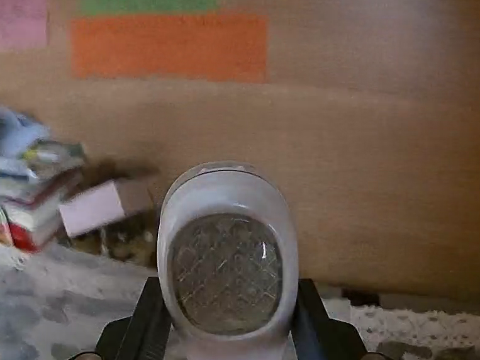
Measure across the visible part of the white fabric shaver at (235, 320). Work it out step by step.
Actual size ≈ 3.2 cm
Edge pixels: (173, 320), (290, 320)
Size in the image = 290 − 173 = 117 px
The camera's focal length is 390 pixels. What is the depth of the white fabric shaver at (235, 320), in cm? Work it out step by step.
Depth = focal length × actual size / size in the image = 390 × 3.2 / 117 = 10.7 cm
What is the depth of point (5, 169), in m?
0.330
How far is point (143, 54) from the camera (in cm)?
35.4
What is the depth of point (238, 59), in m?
0.338
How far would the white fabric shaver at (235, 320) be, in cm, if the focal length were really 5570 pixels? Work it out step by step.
Depth = focal length × actual size / size in the image = 5570 × 3.2 / 117 = 152.3 cm
